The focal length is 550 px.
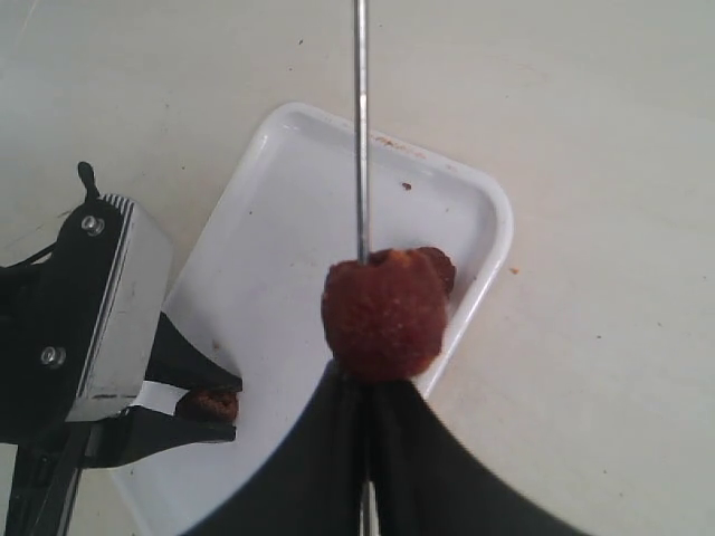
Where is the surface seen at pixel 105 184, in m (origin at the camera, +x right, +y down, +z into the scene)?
(-0.211, -0.052, 0.468)

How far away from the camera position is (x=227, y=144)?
1.249 ft

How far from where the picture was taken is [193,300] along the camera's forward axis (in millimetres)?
350

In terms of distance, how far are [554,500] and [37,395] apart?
180 mm

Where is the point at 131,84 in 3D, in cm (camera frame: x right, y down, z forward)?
(-19.7, -14.3, 48.8)

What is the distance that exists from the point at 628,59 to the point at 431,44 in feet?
0.336

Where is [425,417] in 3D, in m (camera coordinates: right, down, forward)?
(0.011, 0.028, 0.090)

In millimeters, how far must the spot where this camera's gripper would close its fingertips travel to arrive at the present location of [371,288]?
34

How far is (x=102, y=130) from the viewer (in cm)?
49.7

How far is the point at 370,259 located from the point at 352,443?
34 millimetres

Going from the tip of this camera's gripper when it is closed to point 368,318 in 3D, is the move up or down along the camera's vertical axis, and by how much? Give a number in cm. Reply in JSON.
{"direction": "up", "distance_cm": 2.1}

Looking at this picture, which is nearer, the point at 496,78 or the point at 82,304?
the point at 82,304

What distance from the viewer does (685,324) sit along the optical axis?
0.192m

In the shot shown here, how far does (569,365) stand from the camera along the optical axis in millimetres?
210

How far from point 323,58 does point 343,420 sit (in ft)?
0.964

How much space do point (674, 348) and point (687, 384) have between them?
1.2 centimetres

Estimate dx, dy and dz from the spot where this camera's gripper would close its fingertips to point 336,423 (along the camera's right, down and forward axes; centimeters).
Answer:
(-0.5, -0.5, -3.2)

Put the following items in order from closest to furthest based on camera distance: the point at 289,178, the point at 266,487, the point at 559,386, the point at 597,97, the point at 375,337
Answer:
the point at 266,487 < the point at 375,337 < the point at 559,386 < the point at 597,97 < the point at 289,178

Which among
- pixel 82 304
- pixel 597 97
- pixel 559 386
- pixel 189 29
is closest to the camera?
pixel 82 304

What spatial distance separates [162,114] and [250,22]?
0.341 feet

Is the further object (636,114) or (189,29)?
(189,29)

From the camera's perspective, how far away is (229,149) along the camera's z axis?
0.378 meters

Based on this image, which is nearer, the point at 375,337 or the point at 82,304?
the point at 375,337

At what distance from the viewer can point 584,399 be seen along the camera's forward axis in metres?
0.204

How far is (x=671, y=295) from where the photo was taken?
0.197 m

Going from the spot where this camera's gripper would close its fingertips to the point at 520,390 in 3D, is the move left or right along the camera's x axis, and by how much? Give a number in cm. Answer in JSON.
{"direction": "right", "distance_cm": 6.3}

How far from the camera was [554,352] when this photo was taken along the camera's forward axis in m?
0.215
